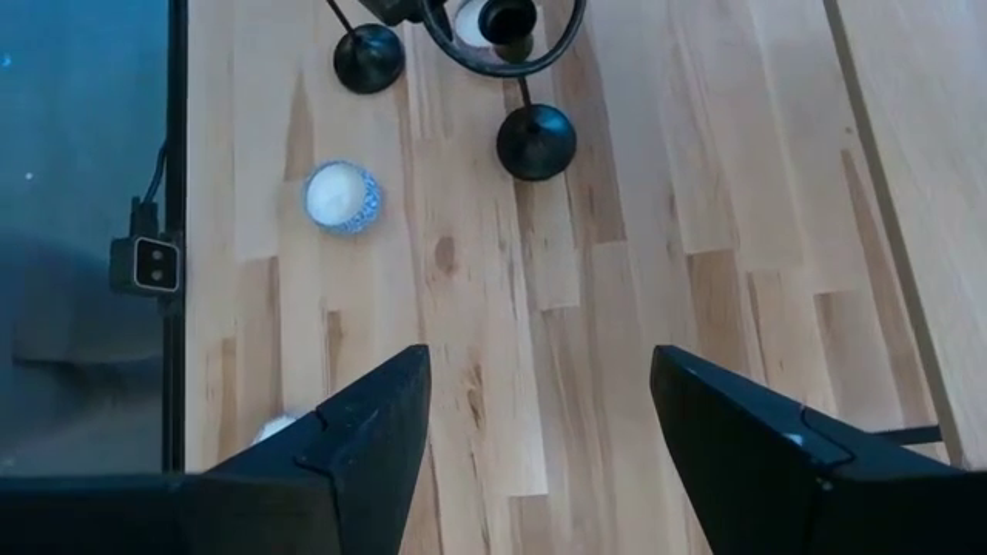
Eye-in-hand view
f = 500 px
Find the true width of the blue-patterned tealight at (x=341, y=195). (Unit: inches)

2.6 inches

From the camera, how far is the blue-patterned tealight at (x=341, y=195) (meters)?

About 0.425 meters from the camera.

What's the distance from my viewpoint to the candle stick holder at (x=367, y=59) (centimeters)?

It's about 45.4 centimeters away.

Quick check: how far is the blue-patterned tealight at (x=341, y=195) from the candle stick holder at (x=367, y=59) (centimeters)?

My estimate is 13.3 centimeters.

